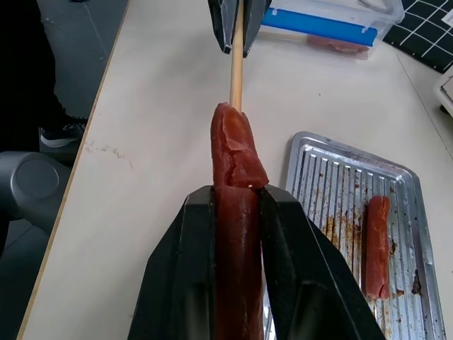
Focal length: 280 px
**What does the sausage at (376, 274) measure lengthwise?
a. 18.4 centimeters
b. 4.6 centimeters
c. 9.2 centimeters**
c

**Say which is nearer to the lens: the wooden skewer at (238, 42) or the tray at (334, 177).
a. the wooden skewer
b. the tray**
a

